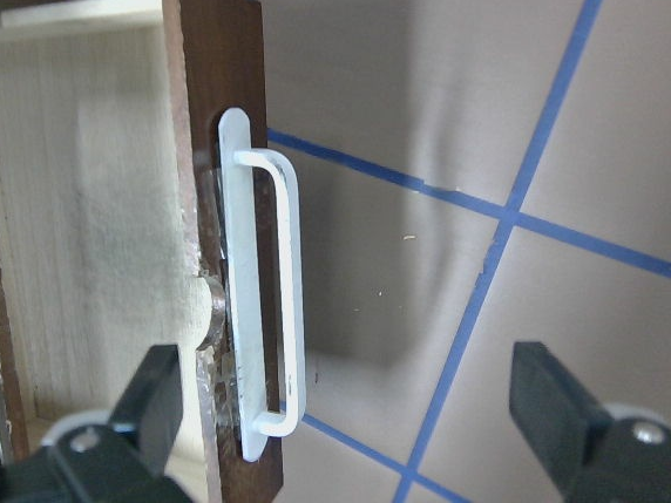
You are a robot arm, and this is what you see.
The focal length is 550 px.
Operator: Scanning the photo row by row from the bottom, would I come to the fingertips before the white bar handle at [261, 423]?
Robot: No.
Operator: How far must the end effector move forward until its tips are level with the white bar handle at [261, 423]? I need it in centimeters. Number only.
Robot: 14.2
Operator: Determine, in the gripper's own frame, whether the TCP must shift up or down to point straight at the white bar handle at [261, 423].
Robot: down
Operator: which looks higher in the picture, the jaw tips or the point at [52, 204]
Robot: The point at [52, 204].
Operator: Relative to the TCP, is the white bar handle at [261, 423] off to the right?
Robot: No.
